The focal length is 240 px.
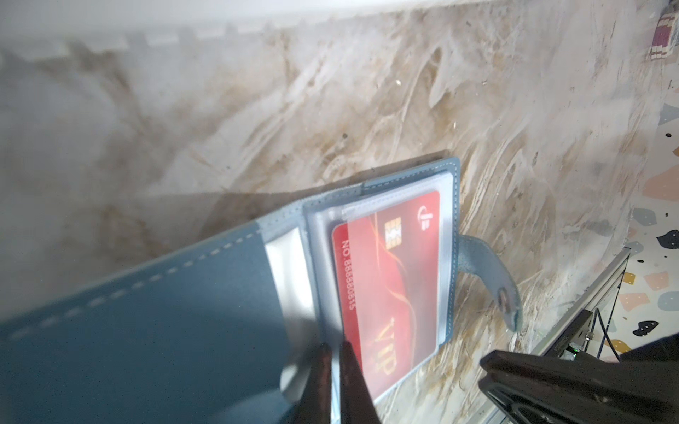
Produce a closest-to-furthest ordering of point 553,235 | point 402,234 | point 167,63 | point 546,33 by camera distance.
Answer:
point 167,63, point 402,234, point 546,33, point 553,235

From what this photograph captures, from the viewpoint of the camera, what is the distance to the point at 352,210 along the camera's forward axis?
84mm

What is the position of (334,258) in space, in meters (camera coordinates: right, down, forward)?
(0.000, 0.012, 0.084)

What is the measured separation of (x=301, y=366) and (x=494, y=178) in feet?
0.47

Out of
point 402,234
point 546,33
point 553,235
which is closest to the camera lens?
point 402,234

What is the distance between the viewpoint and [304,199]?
0.263ft

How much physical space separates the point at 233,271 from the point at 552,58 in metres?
0.21

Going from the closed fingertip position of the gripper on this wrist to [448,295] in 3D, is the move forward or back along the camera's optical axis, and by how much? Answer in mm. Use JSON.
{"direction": "forward", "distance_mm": 37}

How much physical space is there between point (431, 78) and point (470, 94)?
0.095ft

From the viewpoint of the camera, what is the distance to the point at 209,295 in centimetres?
6.4

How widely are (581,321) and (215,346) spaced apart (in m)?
0.45

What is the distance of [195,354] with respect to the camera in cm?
6.4

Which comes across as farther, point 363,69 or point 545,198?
point 545,198

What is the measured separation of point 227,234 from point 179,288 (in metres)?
0.02

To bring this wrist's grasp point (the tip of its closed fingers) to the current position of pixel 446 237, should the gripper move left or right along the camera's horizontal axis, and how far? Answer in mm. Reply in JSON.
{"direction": "right", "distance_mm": 56}

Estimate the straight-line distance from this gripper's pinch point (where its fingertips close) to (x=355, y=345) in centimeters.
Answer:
1.0

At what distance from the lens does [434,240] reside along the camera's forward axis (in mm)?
113

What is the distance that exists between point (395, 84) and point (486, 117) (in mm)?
67

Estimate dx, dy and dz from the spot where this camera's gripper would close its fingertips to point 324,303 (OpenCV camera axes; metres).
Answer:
(-0.003, -0.023, -0.006)

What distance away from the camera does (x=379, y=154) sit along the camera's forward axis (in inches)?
3.71

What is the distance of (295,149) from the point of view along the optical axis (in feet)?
0.25

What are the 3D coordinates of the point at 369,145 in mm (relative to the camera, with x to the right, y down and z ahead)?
(13, -27, 91)

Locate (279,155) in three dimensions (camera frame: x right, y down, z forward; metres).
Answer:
(-0.017, -0.019, 0.074)

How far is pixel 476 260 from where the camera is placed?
0.12 meters

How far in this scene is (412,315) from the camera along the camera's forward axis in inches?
4.51

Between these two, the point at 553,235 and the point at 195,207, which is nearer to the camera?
the point at 195,207

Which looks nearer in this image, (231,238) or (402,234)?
(231,238)
